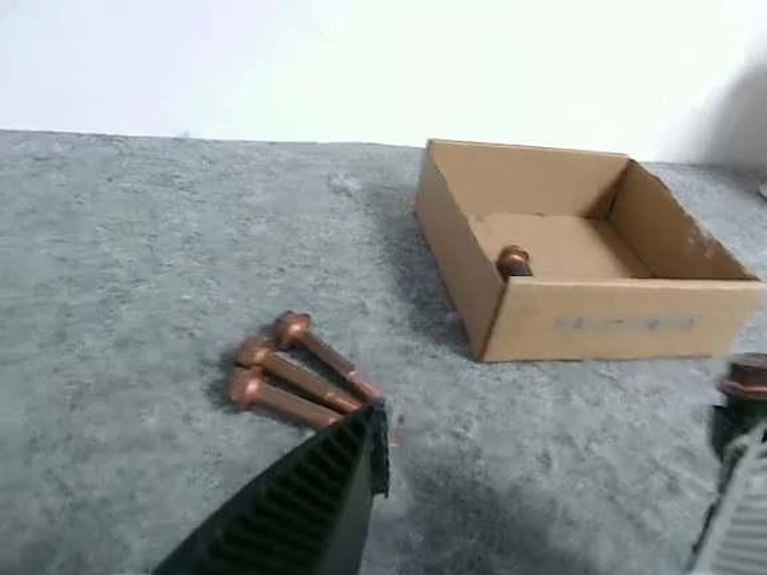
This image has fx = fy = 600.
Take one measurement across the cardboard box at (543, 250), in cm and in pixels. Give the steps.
Physical span ~ 17.1 cm
Opposite edges: (432, 250), (726, 250)
Apparent span = 726 - 432 = 294 px
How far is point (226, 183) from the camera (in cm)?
39.6
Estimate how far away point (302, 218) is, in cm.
38.3
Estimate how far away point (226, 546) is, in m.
0.087
